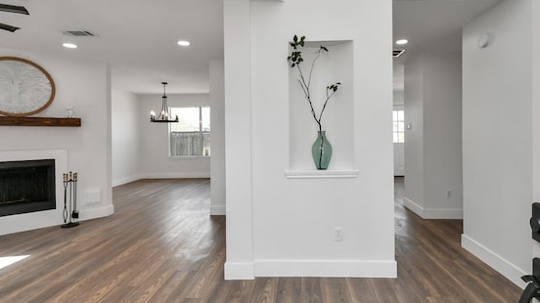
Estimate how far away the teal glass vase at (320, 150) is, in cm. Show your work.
Edge pixels: (322, 130), (322, 170)
Physical span ≈ 37.4 cm
Apparent span = 170 - 130 = 40 px
Focal length ≈ 280 px
Distance from the camera = focal length * physical span / apparent span = 280 * 37.4 / 40 = 261.8 cm
